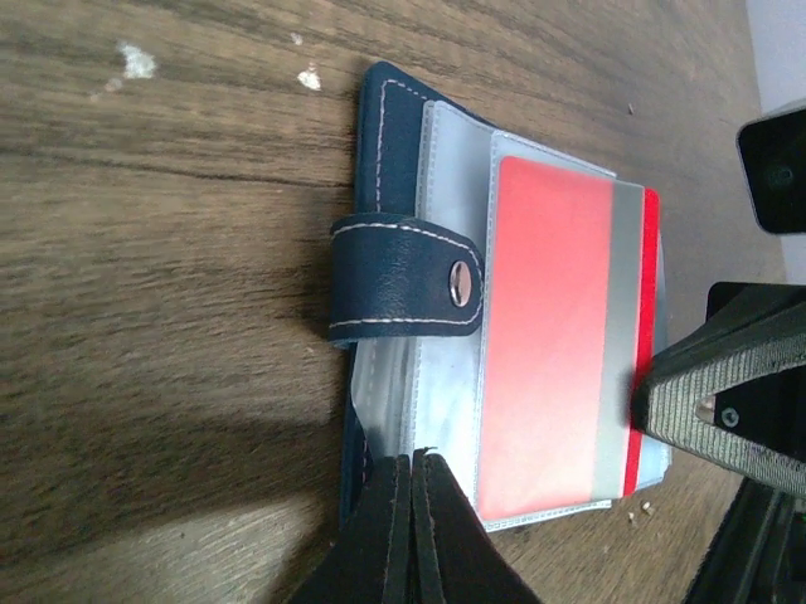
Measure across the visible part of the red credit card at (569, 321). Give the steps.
Actual size ≈ 8.4 cm
Edges: (561, 505), (576, 172)
Size in the image = sqrt((576 - 561)^2 + (505 - 172)^2) = 333 px
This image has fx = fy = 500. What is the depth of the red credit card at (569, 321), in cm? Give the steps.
Depth = focal length * actual size / size in the image = 500 * 8.4 / 333 = 12.6 cm
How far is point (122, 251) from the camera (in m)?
0.071
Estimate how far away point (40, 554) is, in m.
0.061
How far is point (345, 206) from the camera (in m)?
0.102
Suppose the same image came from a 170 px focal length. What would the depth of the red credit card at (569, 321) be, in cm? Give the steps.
Depth = focal length * actual size / size in the image = 170 * 8.4 / 333 = 4.3 cm
